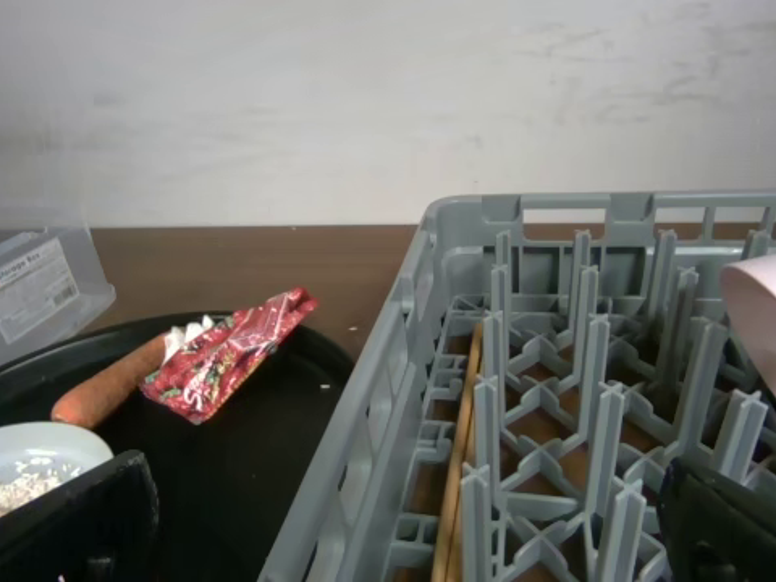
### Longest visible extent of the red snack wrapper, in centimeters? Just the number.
12.0

